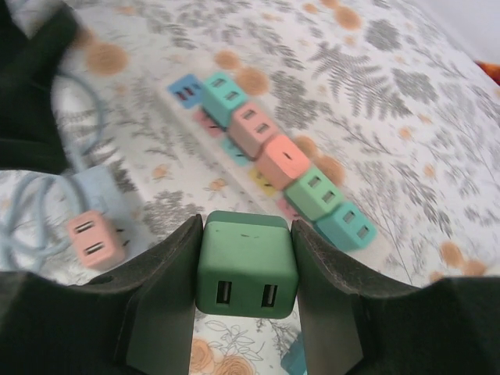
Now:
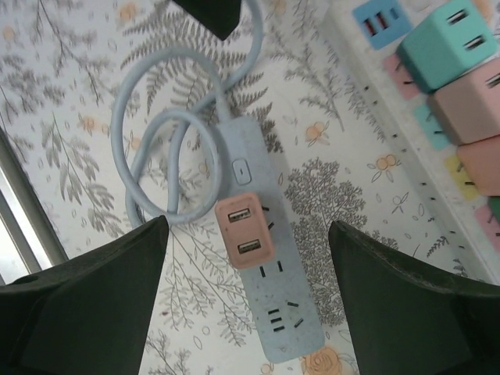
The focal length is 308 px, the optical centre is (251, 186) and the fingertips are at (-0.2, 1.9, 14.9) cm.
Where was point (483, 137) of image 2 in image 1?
[256, 150]
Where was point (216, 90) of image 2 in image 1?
[74, 154]
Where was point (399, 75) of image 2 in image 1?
[206, 123]
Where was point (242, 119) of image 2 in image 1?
[95, 168]
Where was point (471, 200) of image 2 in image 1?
[271, 195]
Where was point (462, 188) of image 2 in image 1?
[263, 188]
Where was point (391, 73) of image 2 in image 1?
[199, 122]
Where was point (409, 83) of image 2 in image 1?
[214, 127]
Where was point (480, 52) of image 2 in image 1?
[236, 100]
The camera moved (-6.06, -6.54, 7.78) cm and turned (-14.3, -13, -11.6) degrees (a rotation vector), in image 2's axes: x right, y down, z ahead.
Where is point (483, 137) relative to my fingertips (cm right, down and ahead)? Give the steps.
In image 1: (256, 150)
Lens distortion: small
With the camera's turn undone = (256, 150) rotated by (14.3, 13, 11.6) degrees = (346, 75)
Shift in x = 346 − 483 = -137 px
Pixels from centre = 346 − 251 = 95 px
Depth = (focal length × move right − pixels from centre × move ahead) ÷ shift = (308 × (-6.06) − 95 × 7.78) ÷ (-137) = (-1866.48 − 739.1) ÷ (-137) = -2605.58 ÷ (-137) = 19.0 cm
Right of the camera = (x − centre x) × depth ÷ focal length = (483 − 251) × 19.0 ÷ 308 = 14.3 cm
Down from the camera = (y − centre y) × depth ÷ focal length = (137 − 186) × 19.0 ÷ 308 = -3.0 cm
From the fingertips = (right, down, depth) − fingertips = (14.3, -3.0, 19.0) − (-0.2, 1.9, 14.9) = (14.5, -4.9, 4.1) cm
Between the fingers? no
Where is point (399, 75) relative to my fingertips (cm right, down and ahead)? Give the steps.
In image 1: (206, 123)
Lens distortion: small
With the camera's turn undone = (206, 123) rotated by (14.3, 13, 11.6) degrees = (298, 36)
Shift in x = 298 − 399 = -101 px
Pixels from centre = 298 − 251 = 47 px
Depth = (focal length × move right − pixels from centre × move ahead) ÷ shift = (308 × (-6.06) − 47 × 7.78) ÷ (-101) = (-1866.48 − 365.66) ÷ (-101) = -2232.14 ÷ (-101) = 22.1 cm
Right of the camera ≈ 10.8 cm
Down from the camera ≈ -8.1 cm
From the fingertips = (right, down, depth) − fingertips = (10.8, -8.1, 22.1) − (-0.2, 1.9, 14.9) = (11.0, -10.0, 7.2) cm
Between the fingers? no
